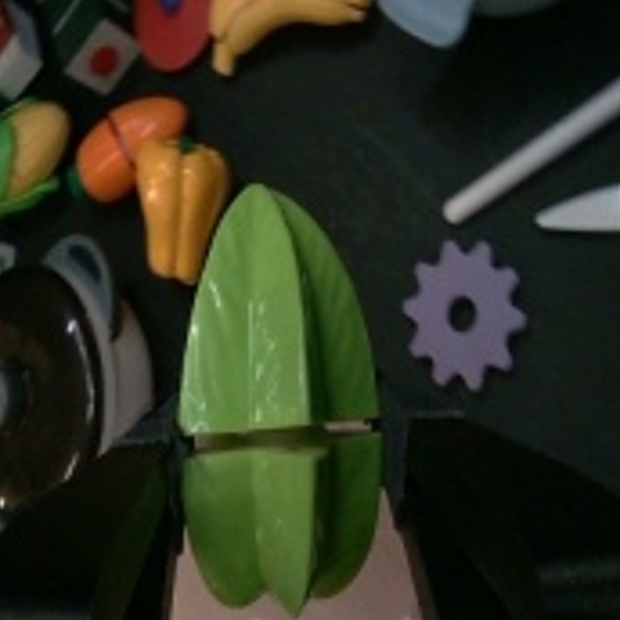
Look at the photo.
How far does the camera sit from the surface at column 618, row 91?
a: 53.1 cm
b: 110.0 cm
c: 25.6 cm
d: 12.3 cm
c
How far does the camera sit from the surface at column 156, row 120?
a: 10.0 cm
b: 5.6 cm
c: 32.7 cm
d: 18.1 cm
c
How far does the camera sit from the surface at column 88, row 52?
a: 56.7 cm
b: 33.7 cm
b
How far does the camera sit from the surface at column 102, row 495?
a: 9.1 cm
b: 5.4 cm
a
